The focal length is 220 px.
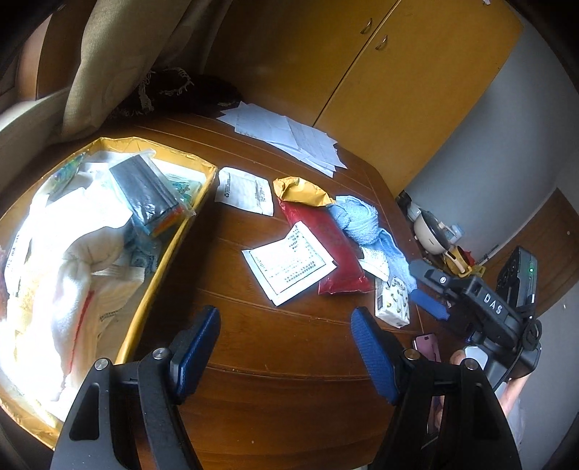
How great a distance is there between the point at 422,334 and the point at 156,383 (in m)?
0.373

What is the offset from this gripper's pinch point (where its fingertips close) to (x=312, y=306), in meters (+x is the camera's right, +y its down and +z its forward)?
(0.029, 0.026, 0.103)

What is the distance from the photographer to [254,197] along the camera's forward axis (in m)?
0.288

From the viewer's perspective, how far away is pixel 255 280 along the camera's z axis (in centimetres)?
22.0

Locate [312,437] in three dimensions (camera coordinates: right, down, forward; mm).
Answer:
(23, 166, 143)

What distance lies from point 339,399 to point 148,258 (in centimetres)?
21.3

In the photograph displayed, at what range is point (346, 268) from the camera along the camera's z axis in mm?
259

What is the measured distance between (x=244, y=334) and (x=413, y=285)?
30.7cm

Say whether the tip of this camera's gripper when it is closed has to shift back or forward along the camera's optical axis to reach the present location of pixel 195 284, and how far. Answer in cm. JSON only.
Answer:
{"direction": "forward", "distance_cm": 5.7}

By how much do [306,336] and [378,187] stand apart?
530mm

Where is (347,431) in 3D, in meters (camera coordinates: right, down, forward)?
(0.061, 0.178, 0.158)

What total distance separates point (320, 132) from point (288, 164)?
1.057ft

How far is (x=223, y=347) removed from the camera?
166 mm

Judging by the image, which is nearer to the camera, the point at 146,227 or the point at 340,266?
the point at 146,227

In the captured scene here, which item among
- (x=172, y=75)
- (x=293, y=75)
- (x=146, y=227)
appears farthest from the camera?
(x=293, y=75)

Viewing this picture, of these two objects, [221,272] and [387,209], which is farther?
[387,209]

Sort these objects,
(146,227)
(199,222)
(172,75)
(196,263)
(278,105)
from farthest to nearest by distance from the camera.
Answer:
(278,105), (172,75), (199,222), (196,263), (146,227)

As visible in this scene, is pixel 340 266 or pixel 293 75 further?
pixel 293 75

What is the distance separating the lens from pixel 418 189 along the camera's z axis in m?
1.413

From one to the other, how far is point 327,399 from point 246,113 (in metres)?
0.616

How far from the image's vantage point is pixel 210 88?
45.8 centimetres

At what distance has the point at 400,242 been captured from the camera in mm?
441

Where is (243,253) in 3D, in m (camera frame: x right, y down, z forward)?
(-0.044, 0.004, 0.232)

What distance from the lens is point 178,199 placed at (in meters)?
0.155

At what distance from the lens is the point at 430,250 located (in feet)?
3.521

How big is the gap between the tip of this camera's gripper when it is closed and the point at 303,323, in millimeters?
95

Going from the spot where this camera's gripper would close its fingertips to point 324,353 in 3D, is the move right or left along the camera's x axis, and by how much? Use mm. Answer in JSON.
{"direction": "right", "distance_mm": 39}
